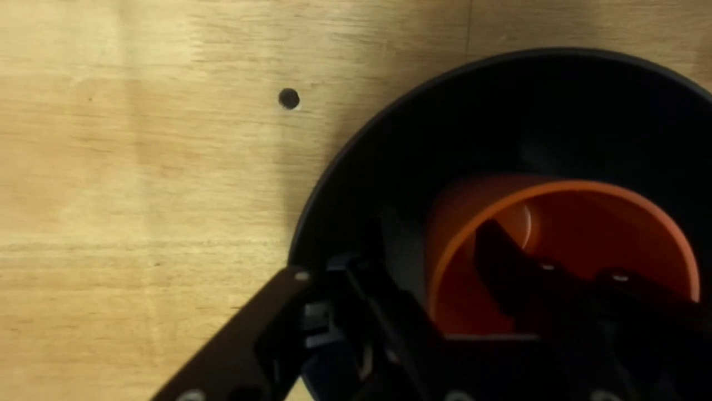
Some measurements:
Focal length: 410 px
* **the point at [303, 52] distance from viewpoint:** 19.6 cm
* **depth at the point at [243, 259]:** 22.2 cm
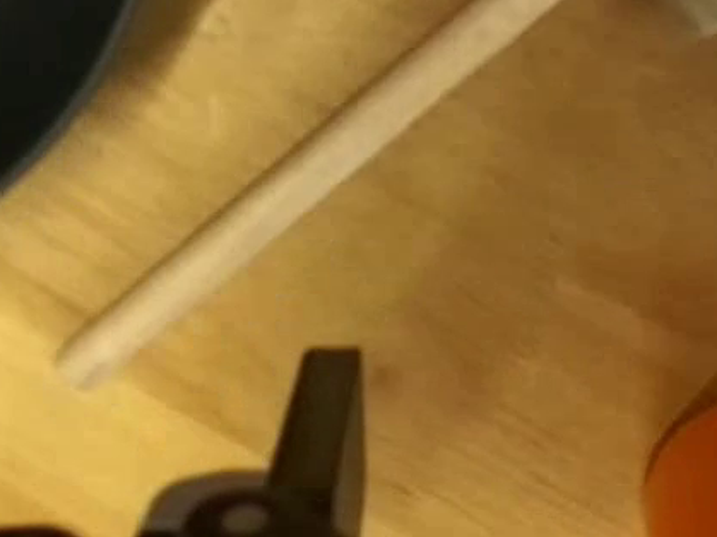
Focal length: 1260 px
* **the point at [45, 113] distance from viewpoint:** 22.6 cm
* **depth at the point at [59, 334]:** 29.9 cm
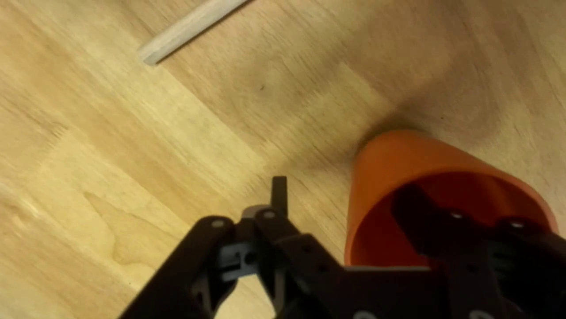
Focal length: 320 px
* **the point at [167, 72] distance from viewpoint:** 20.1 cm
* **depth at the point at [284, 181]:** 15.6 cm
